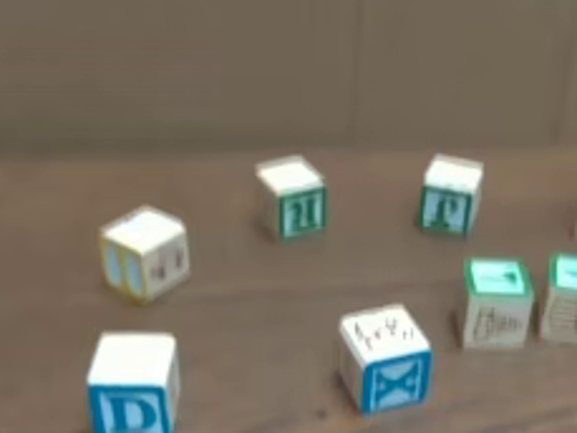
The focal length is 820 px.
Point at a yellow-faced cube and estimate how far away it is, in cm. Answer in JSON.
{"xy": [144, 255], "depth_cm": 38.2}
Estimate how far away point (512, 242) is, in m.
0.468
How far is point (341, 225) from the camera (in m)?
0.470
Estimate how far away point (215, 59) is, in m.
0.511
